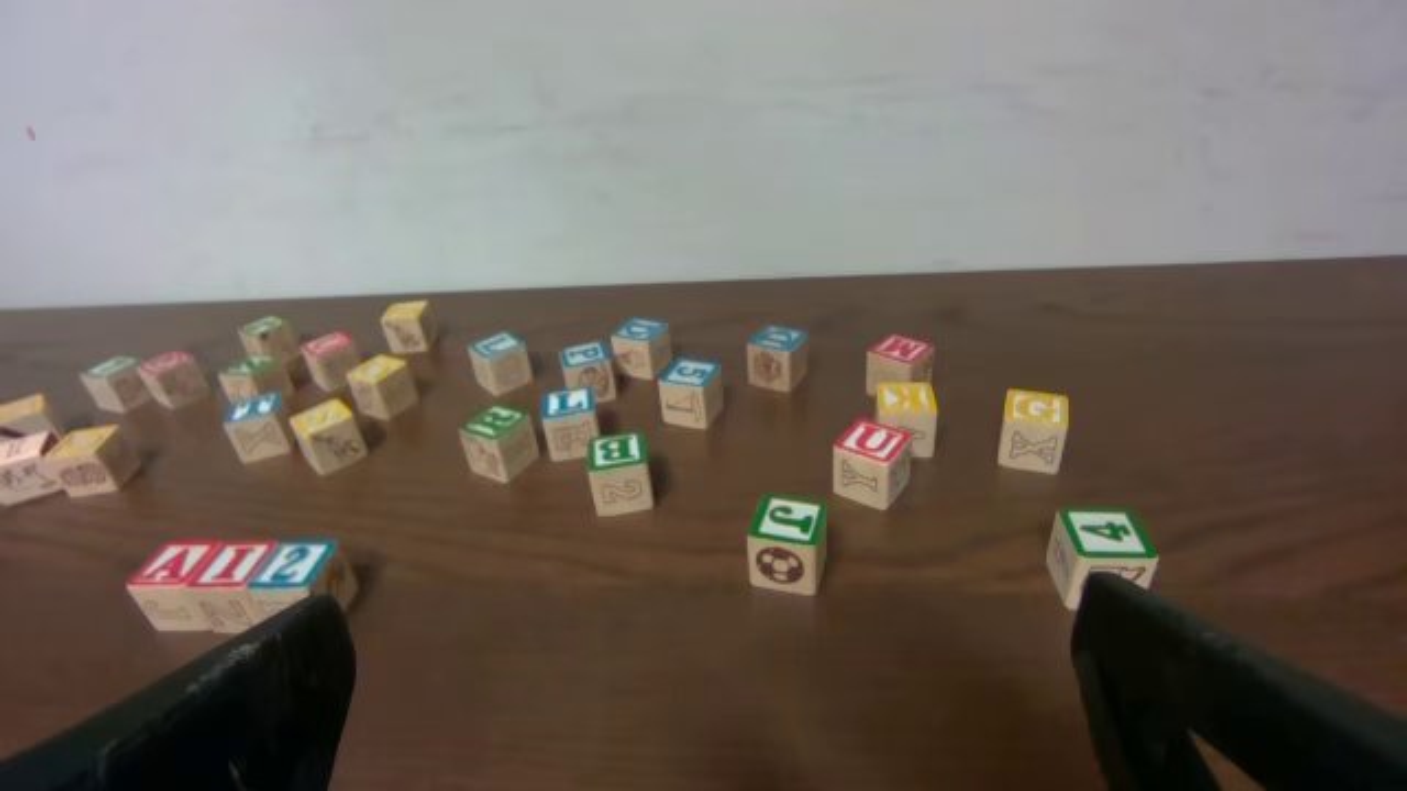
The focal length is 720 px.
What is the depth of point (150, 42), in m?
0.579
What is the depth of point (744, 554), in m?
0.341
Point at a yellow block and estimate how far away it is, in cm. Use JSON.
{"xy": [1034, 407], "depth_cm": 36.9}
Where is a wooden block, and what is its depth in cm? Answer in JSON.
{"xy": [871, 453], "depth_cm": 35.0}
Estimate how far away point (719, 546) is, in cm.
34.7
